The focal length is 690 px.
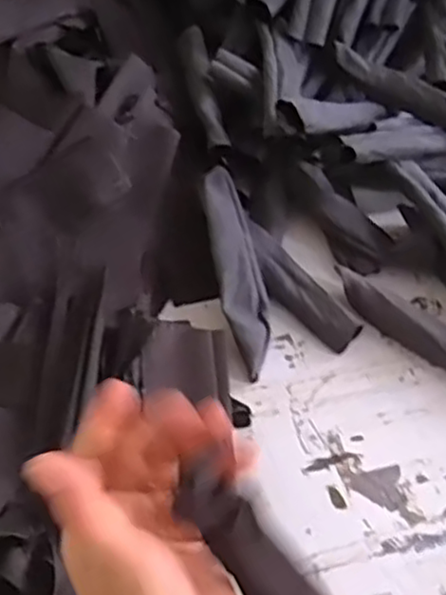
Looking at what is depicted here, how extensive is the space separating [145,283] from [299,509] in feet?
0.72

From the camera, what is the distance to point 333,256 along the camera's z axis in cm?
61.4

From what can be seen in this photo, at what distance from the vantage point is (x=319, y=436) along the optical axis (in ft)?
1.63

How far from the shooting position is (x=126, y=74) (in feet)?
2.10

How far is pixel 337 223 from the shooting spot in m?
0.60

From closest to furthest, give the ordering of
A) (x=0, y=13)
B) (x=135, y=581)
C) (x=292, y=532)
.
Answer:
(x=135, y=581), (x=292, y=532), (x=0, y=13)

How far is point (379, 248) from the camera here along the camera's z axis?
594 millimetres

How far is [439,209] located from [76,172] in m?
0.30

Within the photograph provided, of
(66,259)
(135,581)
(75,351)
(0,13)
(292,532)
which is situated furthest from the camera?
(0,13)

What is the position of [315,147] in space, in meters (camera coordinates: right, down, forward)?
(0.086, -0.139, 0.647)

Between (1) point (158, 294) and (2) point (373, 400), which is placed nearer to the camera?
(2) point (373, 400)

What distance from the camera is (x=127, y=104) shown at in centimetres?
62.7

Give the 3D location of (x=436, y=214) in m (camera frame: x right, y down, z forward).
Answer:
(0.176, -0.068, 0.572)

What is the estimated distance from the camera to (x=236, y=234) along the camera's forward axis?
1.888ft

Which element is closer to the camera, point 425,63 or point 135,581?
point 135,581

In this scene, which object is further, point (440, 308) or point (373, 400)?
point (440, 308)

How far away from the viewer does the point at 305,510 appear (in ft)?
1.51

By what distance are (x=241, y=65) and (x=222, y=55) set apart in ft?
0.07

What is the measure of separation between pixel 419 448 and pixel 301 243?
21.6 cm

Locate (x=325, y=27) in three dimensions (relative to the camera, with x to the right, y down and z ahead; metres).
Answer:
(0.101, -0.264, 0.688)

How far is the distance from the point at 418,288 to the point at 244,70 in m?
0.26

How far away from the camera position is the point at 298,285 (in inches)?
22.22

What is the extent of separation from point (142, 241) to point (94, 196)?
0.178ft
